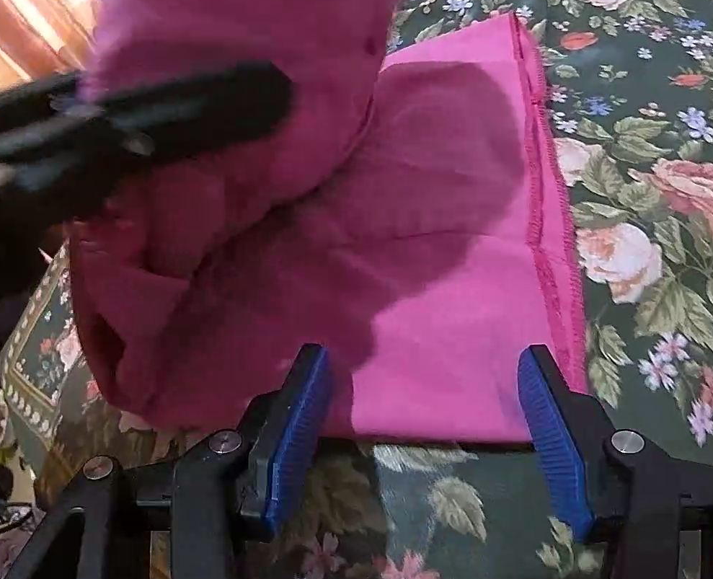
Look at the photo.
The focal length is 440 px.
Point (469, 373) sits 12 centimetres from the camera.
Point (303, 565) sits 10 centimetres from the camera.
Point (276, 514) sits 7 centimetres from the camera.
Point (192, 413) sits 14 centimetres from the camera.
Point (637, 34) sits 24 centimetres from the camera.
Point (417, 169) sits 17 centimetres from the camera.
